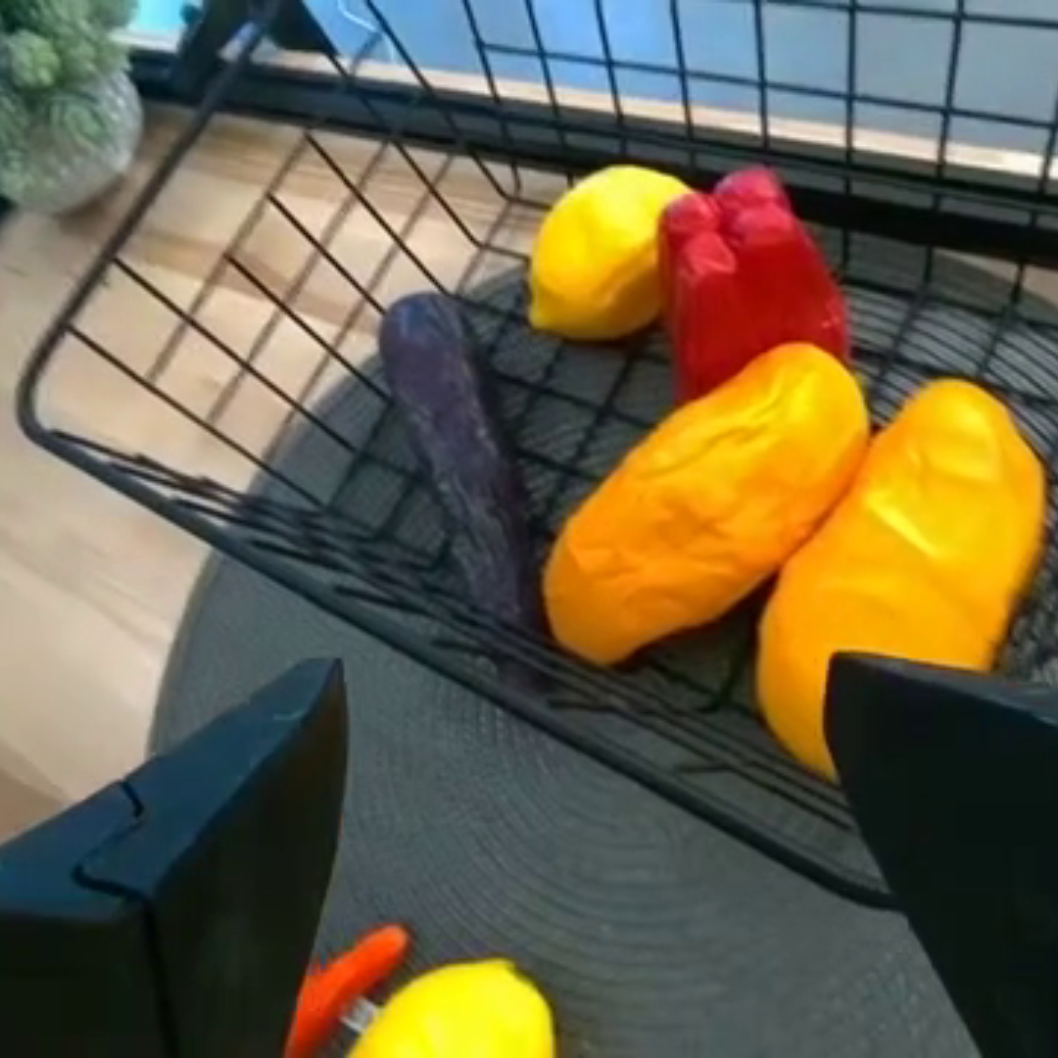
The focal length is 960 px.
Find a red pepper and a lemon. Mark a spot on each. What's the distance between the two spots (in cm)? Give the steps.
Red pepper: at (750, 292), depth ≈ 27.6 cm
Lemon: at (468, 1012), depth ≈ 25.4 cm
Difference across the image ≈ 21.4 cm
Depth difference = 27.6 − 25.4 = 2.2 cm
Total distance = √(difference across the image² + depth difference²) = √(21.4² + 2.2²) = 21.5 cm
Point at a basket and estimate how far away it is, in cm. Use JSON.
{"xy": [201, 383], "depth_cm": 44.1}
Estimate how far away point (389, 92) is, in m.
0.44
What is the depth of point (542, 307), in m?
0.34
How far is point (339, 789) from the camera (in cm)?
10.1
